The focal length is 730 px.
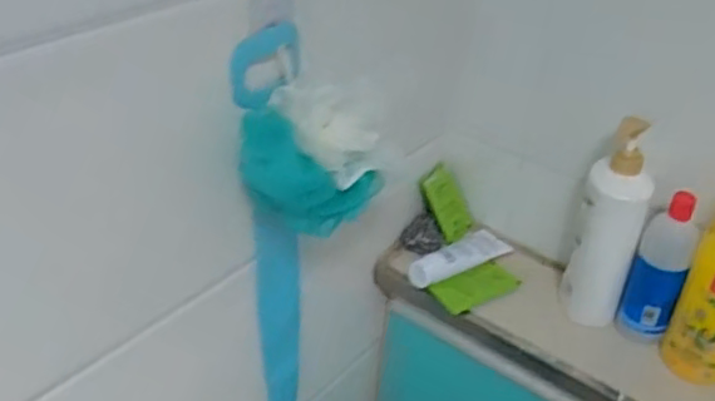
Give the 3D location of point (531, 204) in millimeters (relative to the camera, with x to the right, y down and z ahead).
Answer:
(269, 7, 1132)

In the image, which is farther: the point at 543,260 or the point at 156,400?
the point at 543,260

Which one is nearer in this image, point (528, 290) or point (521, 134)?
point (528, 290)

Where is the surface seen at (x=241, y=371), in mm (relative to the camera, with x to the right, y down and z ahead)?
(-131, 194, 827)

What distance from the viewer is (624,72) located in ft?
3.385

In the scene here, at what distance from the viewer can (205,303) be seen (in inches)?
29.05

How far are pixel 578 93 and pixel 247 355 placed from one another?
24.08 inches

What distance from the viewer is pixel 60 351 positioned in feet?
2.031

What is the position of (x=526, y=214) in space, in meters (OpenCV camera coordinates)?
(0.260, 0.022, 1.130)

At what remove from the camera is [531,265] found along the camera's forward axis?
1005mm

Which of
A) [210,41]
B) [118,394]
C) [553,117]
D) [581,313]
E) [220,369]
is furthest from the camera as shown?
[553,117]

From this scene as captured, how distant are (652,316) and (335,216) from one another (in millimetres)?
423

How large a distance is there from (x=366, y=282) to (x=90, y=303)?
450 millimetres

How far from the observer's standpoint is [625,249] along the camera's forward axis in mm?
854

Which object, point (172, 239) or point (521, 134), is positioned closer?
point (172, 239)

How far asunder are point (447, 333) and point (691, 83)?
1.553 ft

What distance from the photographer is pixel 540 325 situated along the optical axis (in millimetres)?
1007

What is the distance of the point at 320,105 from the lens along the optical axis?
2.165ft

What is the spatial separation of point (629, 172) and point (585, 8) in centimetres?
33.3

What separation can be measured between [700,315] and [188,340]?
55.2 centimetres

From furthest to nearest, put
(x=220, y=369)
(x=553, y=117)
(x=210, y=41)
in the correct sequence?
(x=553, y=117), (x=220, y=369), (x=210, y=41)

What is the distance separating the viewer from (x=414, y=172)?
0.994m

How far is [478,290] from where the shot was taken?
0.957 m
